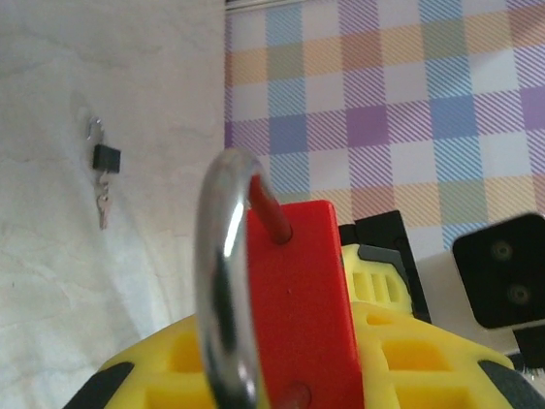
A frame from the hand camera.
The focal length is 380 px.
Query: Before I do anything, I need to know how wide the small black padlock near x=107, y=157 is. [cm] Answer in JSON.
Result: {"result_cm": 3.1}
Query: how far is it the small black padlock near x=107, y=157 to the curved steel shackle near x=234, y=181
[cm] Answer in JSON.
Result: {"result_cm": 44.0}
